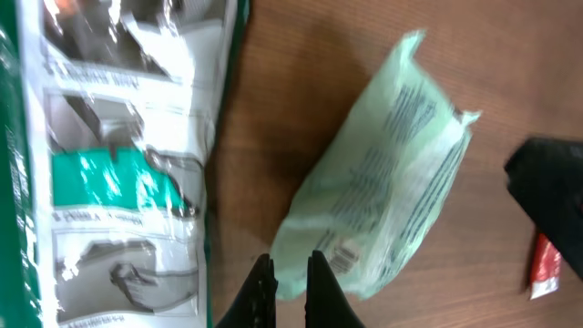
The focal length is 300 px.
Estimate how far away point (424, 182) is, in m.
0.133
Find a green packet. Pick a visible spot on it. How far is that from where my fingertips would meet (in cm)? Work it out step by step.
Where the fingertips would meet: at (289, 269), depth ≈ 9.5 cm
Green packet: at (367, 204), depth ≈ 12.6 cm
Forward = object depth - fingertip depth = 12.6 - 9.5 = 3.1 cm
Right of the fingertips ≈ 3.3 cm
Down from the fingertips ≈ -1.7 cm
Total distance = √(forward² + right² + down²) = √(3.1² + 3.3² + (-1.7)²) = 4.8 cm
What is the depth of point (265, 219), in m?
0.145
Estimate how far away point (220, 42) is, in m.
0.097
